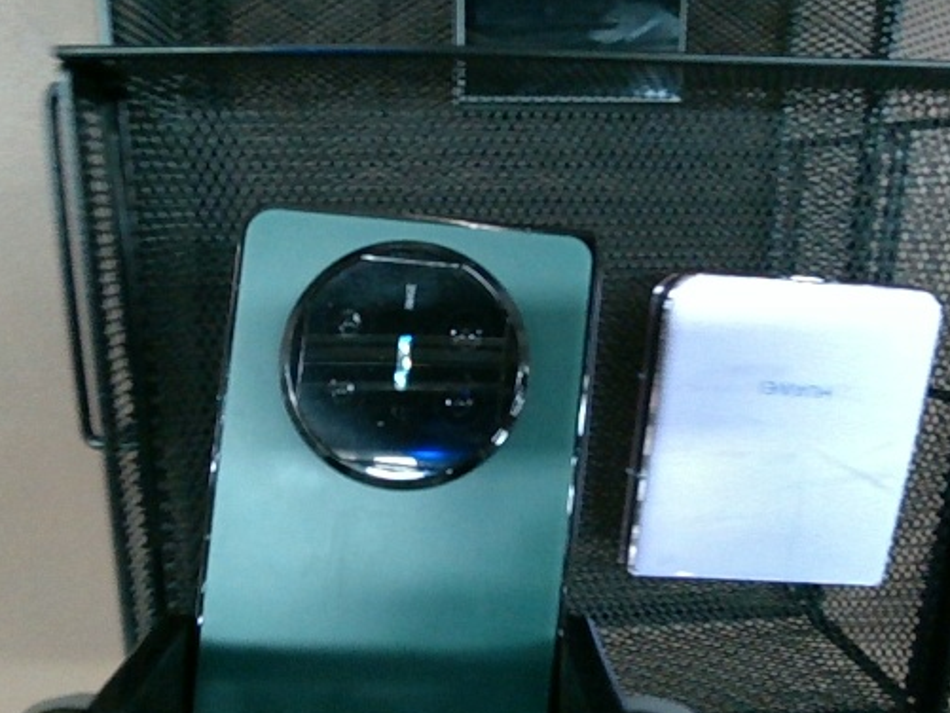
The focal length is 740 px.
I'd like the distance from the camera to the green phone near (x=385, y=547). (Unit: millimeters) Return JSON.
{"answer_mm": 137}
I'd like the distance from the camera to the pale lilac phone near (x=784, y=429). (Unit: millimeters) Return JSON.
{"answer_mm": 194}
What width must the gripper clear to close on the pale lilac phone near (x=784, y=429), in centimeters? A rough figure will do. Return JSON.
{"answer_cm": 8}
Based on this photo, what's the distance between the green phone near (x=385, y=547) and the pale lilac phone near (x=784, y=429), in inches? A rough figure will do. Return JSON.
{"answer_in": 5}
